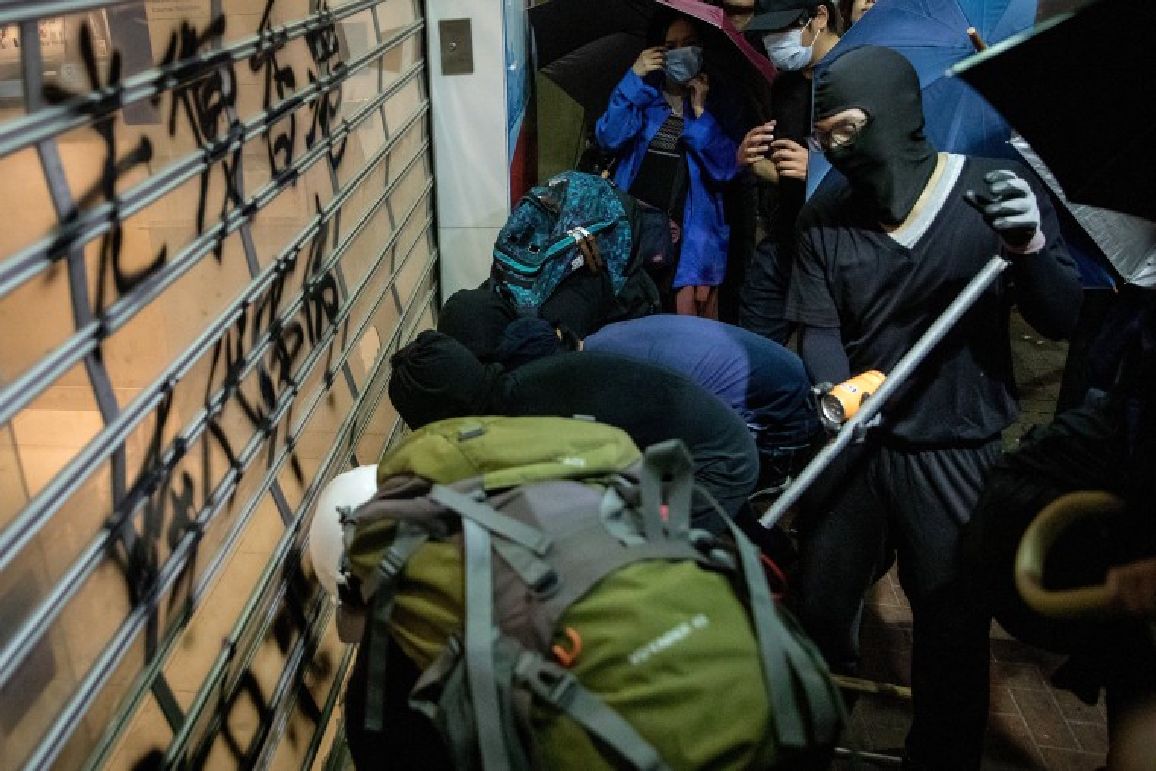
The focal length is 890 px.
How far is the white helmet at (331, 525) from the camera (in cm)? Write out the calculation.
Edges: (376, 464), (331, 599)
Physical size ≈ 39.4 cm
Apparent size = √((376 - 331)² + (599 - 464)²) = 142 px
Distance = focal length × physical size / apparent size = 890 × 39.4 / 142 = 246.9 cm
